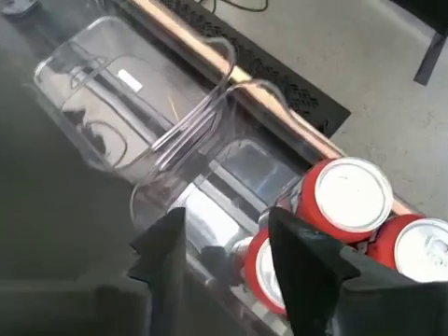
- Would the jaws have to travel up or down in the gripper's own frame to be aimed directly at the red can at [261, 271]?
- Down
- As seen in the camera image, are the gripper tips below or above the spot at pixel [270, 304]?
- Above
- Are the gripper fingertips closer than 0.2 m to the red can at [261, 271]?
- Yes
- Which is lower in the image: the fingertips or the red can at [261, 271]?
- The red can at [261, 271]
